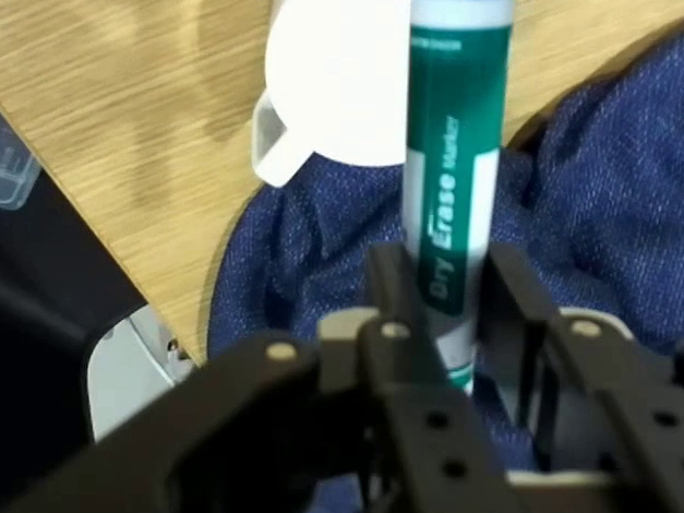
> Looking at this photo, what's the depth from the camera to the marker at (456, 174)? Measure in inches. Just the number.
5.7
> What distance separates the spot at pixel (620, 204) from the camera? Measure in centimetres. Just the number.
42.4
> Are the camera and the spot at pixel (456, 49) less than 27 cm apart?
Yes
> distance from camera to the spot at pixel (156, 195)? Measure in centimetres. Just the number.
42.0
